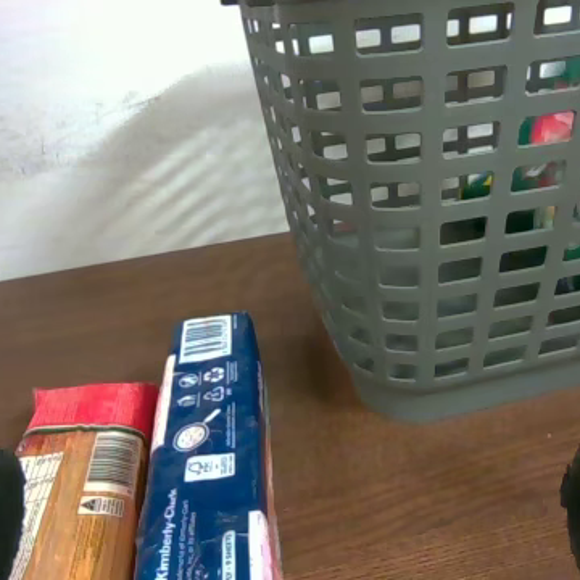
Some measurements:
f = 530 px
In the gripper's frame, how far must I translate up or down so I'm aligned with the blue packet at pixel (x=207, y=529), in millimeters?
101 millimeters down
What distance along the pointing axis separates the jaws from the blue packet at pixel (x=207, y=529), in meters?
0.071 meters
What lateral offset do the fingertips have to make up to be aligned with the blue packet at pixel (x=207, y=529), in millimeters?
40 millimeters to the left
